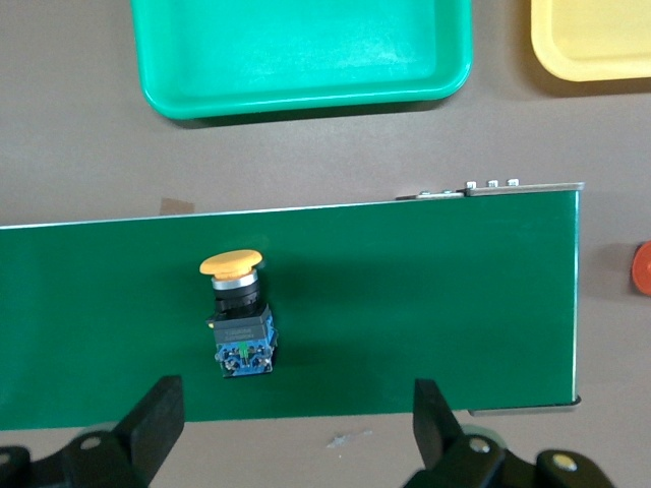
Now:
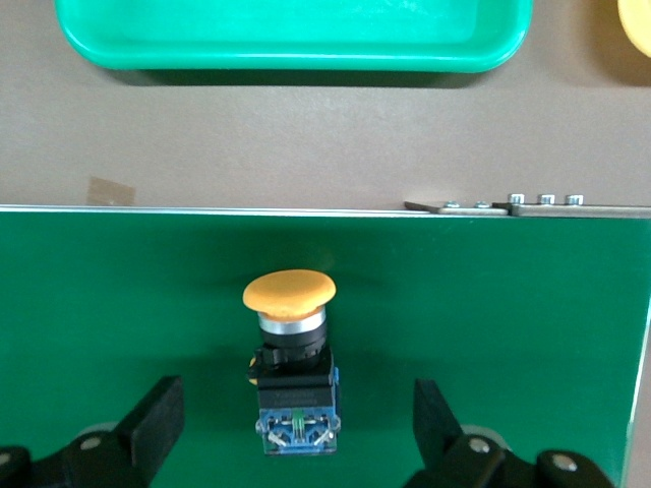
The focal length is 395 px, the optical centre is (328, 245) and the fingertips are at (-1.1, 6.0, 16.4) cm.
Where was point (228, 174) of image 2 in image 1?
[262, 187]
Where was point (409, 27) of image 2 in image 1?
[388, 70]
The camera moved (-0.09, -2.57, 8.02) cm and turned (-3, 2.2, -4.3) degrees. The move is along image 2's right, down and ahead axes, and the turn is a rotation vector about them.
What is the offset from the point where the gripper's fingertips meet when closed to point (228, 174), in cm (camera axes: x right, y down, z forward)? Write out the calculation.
In image 1: (262, 187)
Lens distortion: small
With the camera's turn undone = (262, 187) rotated by (3, -2.2, 4.3) degrees = (251, 160)
Disparity in x = 251 − 228 = 23 px
Pixels from centre = 251 − 328 = -77 px
Depth = (focal length × move right − pixels from centre × move ahead) / disparity = (395 × (-0.09) − (-77) × 8.02) / 23 = (-35.55 − (-617.54)) / 23 = 581.99 / 23 = 25.3 cm
Right of the camera = (x − centre x) × depth / focal length = (228 − 328) × 25.3 / 395 = -6.4 cm
Down from the camera = (y − centre y) × depth / focal length = (174 − 245) × 25.3 / 395 = -4.5 cm
Offset = (right, down, depth) − fingertips = (-6.4, -4.5, 25.3) − (-1.1, 6.0, 16.4) = (-5.3, -10.5, 8.9) cm
Between the fingers? no
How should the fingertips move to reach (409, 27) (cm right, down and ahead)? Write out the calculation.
In image 1: (388, 70)
Lens distortion: small
With the camera's turn undone = (388, 70) rotated by (3, -2.2, 4.3) degrees = (388, 50)
Disparity in y = 50 − 27 = 23 px
Pixels from centre = 50 − 245 = -195 px
Depth = (focal length × move down − pixels from centre × move ahead) / disparity = (395 × (-2.57) − (-195) × 8.02) / 23 = (-1015.15 − (-1563.9)) / 23 = 548.75 / 23 = 23.9 cm
Right of the camera ≈ 5.0 cm
Down from the camera ≈ -13.3 cm
Offset = (right, down, depth) − fingertips = (5.0, -13.3, 23.9) − (-1.1, 6.0, 16.4) = (6.1, -19.3, 7.5) cm
Between the fingers? no
